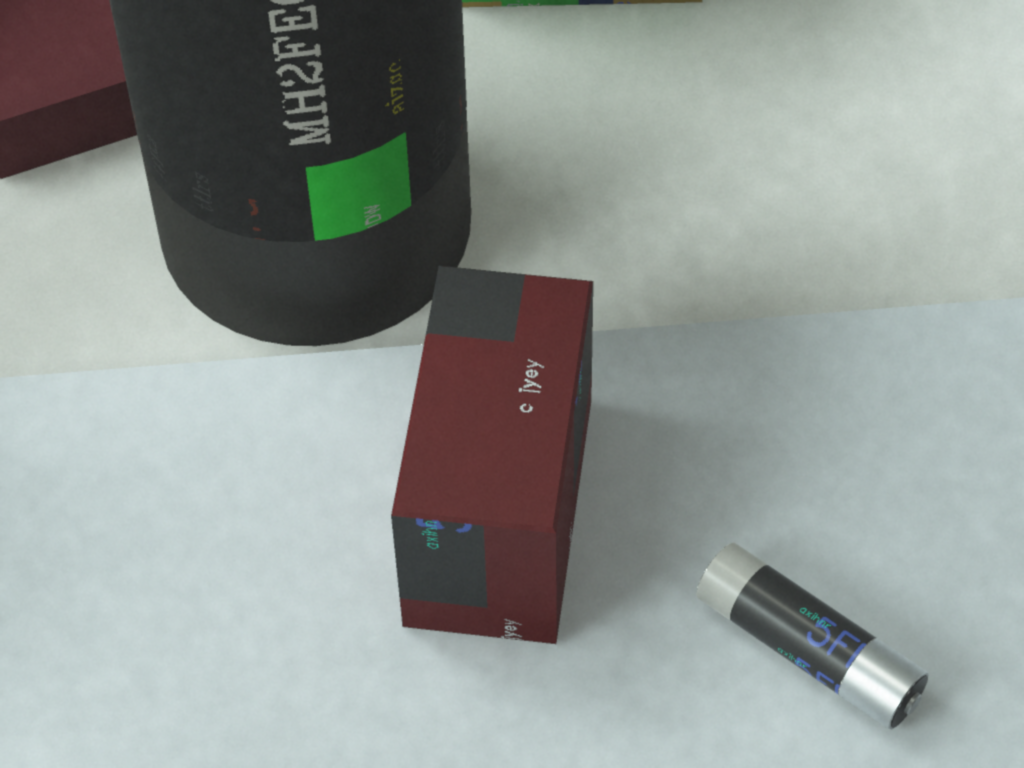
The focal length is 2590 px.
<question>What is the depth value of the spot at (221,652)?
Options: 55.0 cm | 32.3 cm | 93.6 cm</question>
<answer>55.0 cm</answer>
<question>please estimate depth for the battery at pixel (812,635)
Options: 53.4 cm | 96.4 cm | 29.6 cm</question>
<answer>53.4 cm</answer>
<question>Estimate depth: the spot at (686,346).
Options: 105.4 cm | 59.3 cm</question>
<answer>59.3 cm</answer>
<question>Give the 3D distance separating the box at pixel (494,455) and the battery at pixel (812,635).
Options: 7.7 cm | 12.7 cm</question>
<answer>7.7 cm</answer>
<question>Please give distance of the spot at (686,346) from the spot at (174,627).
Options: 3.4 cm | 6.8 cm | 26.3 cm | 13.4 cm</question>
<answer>13.4 cm</answer>
